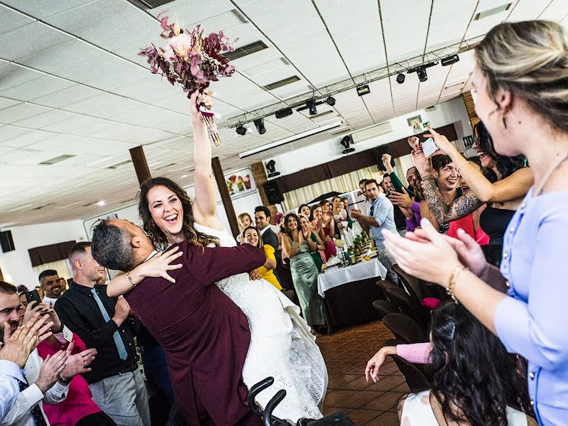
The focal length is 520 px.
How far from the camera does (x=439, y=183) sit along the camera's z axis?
3.78 meters

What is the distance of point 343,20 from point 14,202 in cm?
864

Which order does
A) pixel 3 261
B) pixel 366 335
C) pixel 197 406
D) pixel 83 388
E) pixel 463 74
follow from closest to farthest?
1. pixel 197 406
2. pixel 83 388
3. pixel 366 335
4. pixel 463 74
5. pixel 3 261

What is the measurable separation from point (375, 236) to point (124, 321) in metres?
3.53

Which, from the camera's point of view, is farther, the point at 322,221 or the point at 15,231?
the point at 15,231

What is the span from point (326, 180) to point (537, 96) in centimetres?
1593

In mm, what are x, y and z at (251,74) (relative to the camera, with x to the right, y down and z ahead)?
(-433, -1864, 6976)

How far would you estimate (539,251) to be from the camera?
0.90 m

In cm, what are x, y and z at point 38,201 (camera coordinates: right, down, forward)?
(-558, -27, 1194)

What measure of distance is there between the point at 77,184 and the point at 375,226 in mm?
7541

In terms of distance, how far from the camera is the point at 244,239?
6.29m

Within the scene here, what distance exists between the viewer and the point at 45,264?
1590 centimetres

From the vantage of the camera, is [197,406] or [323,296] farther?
[323,296]

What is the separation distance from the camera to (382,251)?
6.30 m

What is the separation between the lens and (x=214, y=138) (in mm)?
2379

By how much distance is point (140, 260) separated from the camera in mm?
2026

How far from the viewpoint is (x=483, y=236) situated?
2.94 meters

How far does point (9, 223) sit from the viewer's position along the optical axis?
14119 millimetres

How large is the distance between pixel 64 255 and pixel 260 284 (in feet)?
52.4

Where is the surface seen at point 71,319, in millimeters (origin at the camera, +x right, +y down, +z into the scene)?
(-1417, 707, 3489)

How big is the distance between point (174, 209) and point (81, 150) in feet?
22.1

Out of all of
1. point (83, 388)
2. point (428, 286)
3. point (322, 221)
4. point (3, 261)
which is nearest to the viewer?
point (83, 388)

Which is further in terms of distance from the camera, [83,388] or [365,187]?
[365,187]
